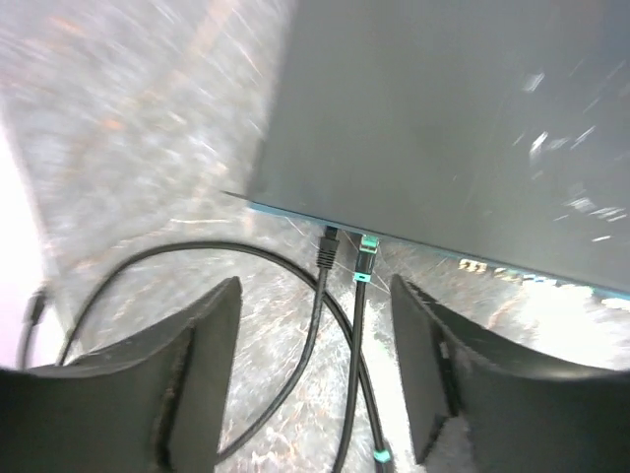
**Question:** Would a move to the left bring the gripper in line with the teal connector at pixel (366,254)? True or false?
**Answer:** false

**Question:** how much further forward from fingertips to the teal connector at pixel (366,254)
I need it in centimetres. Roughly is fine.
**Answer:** The approach-axis offset between the TCP and the teal connector at pixel (366,254) is 8 cm.

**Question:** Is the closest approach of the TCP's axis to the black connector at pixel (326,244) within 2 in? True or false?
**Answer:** false

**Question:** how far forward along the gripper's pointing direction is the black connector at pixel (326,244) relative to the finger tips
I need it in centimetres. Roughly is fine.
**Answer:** Along where the gripper points, the separation between its tips and the black connector at pixel (326,244) is 9 cm.

